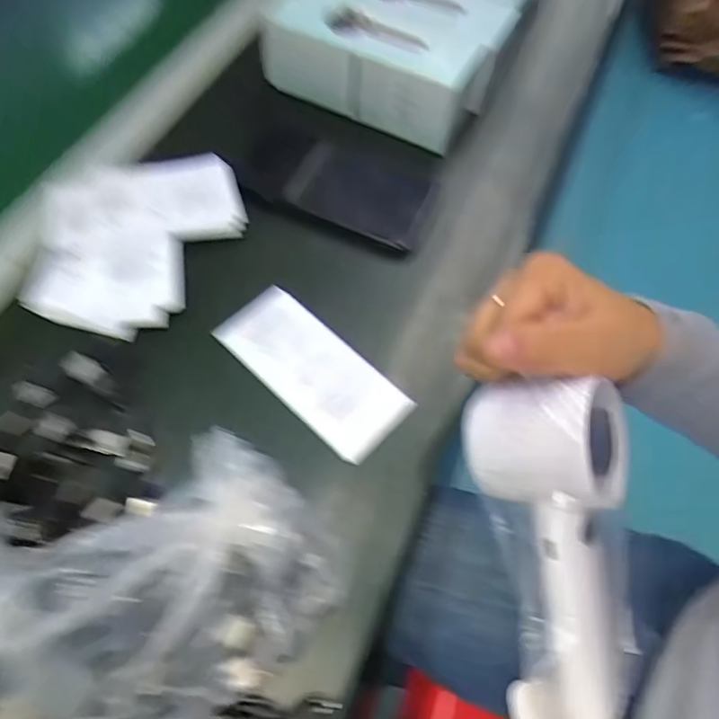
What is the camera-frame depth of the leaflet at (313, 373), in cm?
34.6
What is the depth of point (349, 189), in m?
0.402
